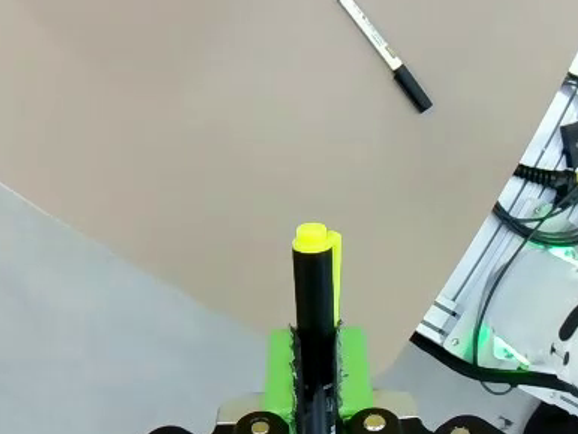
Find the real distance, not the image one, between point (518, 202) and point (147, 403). 48.8 inches
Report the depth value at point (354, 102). 19.9 inches
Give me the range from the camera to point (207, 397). 59.8 inches
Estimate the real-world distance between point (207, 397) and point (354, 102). 48.7 inches
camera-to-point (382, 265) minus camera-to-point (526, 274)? -5.3 inches
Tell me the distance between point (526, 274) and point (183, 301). 39.8 inches
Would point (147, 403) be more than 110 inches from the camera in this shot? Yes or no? No
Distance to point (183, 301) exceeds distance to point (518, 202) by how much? 30.9 inches
